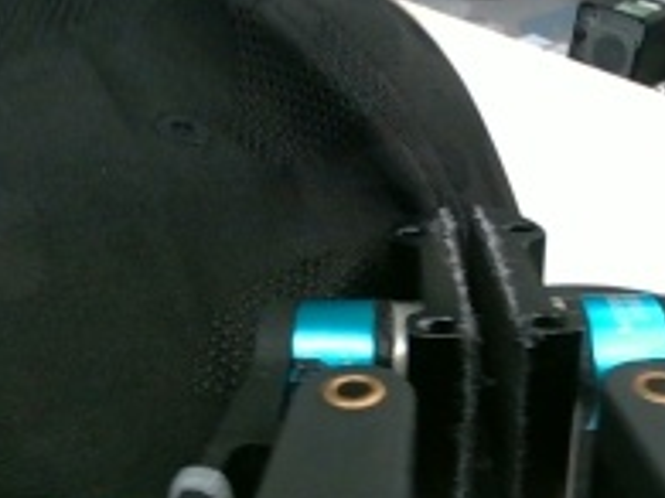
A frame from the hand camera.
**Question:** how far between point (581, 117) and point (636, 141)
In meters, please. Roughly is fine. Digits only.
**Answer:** 0.04

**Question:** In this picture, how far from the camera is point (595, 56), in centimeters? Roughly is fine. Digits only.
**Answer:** 161

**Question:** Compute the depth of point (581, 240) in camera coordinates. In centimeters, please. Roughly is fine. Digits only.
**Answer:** 35

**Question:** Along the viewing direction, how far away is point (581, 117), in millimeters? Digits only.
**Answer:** 472

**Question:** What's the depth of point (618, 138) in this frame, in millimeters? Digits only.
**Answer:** 449

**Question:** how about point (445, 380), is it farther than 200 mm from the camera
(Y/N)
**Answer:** N

